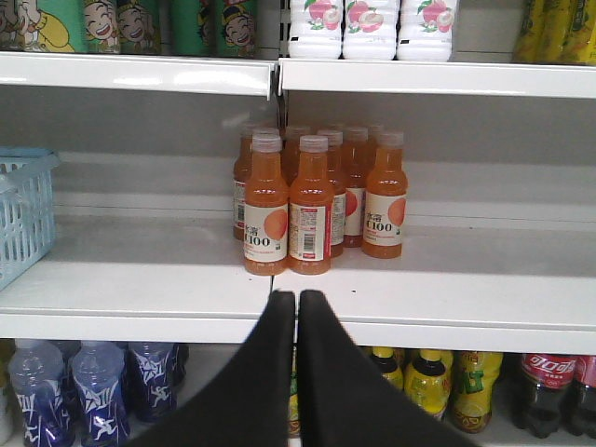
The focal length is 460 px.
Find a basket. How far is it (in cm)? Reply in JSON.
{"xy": [28, 227], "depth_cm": 63.6}
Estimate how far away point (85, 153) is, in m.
0.850
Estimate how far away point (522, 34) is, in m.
0.751
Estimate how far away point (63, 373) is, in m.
0.692
